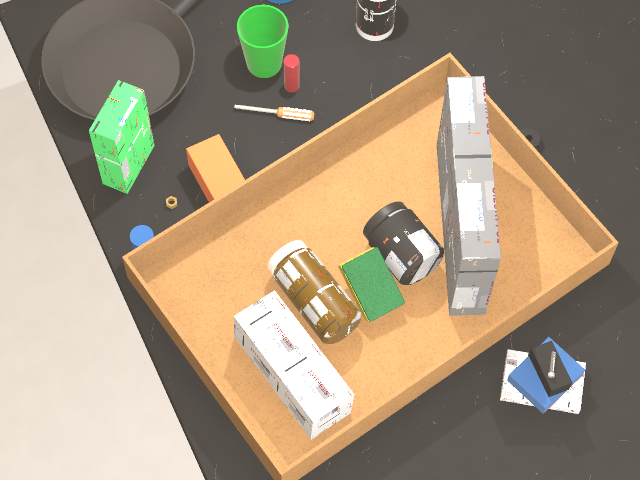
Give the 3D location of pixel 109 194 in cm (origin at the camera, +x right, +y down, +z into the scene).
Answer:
(-32.2, -7.0, 229.9)

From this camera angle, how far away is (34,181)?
3.041m

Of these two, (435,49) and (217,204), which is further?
(435,49)

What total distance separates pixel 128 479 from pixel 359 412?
0.774m

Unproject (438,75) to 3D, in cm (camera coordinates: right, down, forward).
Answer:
(18.5, -25.7, 235.3)

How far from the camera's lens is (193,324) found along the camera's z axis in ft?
7.234

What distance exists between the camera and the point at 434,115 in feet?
7.744

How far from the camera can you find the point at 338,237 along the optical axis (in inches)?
89.28

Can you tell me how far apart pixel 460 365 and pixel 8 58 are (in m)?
1.427

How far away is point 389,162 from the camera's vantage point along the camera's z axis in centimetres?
232.4

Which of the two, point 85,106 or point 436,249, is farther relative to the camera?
point 85,106

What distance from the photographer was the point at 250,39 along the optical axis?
2376 millimetres

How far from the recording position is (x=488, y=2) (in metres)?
2.456

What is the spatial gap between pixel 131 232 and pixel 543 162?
0.620 meters

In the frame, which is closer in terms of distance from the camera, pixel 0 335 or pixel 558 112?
pixel 558 112

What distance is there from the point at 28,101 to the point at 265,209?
1.013 m

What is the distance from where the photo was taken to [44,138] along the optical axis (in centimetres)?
308.3

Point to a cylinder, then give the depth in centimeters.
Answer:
(291, 73), 232.8 centimeters
